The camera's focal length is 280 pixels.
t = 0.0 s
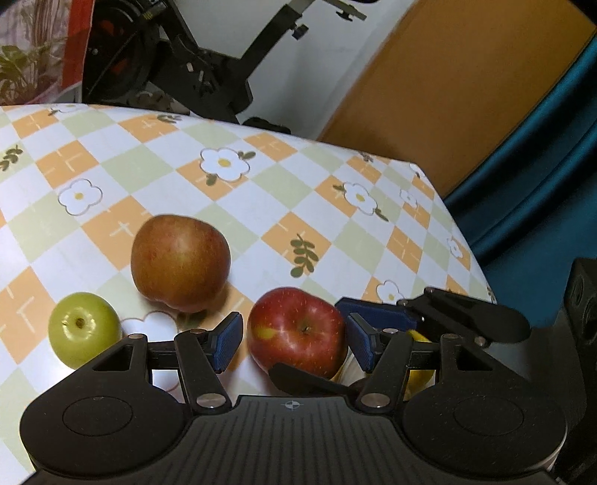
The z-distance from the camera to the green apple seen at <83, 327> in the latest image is 0.110 m.
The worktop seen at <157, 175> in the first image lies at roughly 0.231 m from the camera.
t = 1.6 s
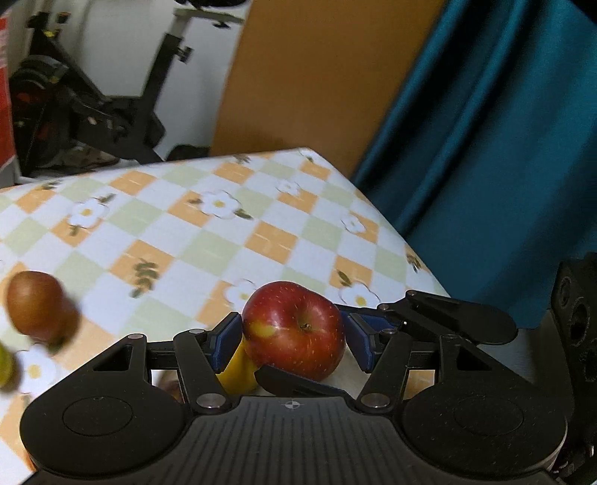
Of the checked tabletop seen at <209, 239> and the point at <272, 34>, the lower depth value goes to the checked tabletop seen at <209, 239>.
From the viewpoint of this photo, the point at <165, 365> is 0.092 m away.
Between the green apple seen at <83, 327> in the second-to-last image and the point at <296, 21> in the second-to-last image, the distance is 0.824 m.
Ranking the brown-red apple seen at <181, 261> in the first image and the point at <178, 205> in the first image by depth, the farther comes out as the point at <178, 205> in the first image.
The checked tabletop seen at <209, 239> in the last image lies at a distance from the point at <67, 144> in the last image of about 0.962 m.
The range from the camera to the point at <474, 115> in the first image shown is 0.408 m.
